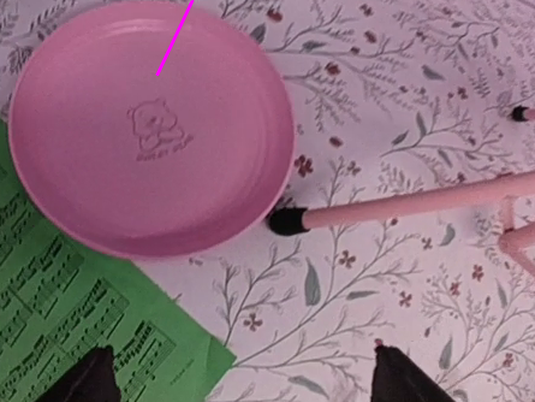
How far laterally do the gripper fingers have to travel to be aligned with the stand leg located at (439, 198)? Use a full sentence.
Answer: The off-center distance of the stand leg located at (439, 198) from the gripper centerline is 11.1 centimeters right.
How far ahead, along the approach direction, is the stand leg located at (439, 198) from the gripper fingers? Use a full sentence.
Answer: Along where the gripper points, the separation between its tips and the stand leg located at (439, 198) is 12.4 centimeters.
